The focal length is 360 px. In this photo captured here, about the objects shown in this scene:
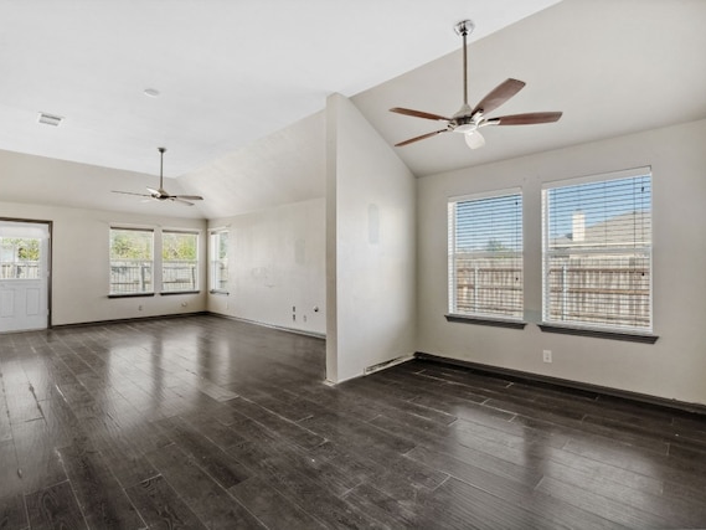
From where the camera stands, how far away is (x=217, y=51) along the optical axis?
3086mm

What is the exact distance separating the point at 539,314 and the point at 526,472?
2.11 m

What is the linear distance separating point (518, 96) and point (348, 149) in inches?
68.2

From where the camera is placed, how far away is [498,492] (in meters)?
2.12

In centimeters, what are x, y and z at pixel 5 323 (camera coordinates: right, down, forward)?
(-654, 110, 672)

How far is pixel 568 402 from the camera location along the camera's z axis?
3.45m

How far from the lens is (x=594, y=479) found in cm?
225

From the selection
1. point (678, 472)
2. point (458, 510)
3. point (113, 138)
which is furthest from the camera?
point (113, 138)

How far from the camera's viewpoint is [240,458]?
245 cm

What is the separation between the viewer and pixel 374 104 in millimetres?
4116

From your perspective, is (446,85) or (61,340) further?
(61,340)

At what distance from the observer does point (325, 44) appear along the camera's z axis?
3.01m

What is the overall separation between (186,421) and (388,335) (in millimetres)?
2491

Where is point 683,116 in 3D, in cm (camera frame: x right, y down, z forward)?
(284, -128, 321)

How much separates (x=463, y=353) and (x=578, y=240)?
186cm

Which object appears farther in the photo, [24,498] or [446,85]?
[446,85]

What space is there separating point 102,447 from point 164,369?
200cm

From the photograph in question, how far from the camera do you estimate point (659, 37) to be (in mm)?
2733

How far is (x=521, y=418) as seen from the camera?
3119 millimetres

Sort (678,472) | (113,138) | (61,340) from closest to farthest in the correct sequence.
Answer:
(678,472), (113,138), (61,340)

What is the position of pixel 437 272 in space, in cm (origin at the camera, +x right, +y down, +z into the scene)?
(112, 10, 490)

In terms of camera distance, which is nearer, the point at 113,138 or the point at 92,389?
the point at 92,389

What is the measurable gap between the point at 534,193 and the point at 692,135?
4.32ft
